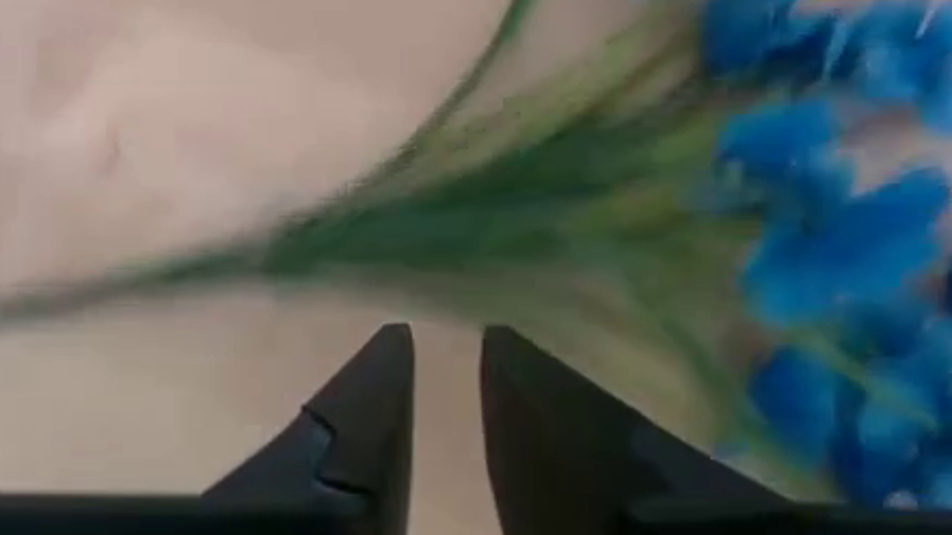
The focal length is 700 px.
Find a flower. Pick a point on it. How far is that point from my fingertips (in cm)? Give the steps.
Where the fingertips would meet: at (454, 349), depth ≈ 10.9 cm
Flower: at (845, 259), depth ≈ 13.4 cm
Forward = object depth - fingertip depth = 13.4 - 10.9 = 2.5 cm
Right of the fingertips ≈ 7.8 cm
Down from the fingertips ≈ -1.3 cm
Distance = √(forward² + right² + down²) = √(2.5² + 7.8² + (-1.3)²) = 8.3 cm
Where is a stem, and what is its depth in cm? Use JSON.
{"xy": [52, 300], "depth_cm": 19.0}
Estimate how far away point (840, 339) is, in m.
0.148
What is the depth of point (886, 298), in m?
0.142
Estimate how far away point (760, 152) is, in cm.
14.3
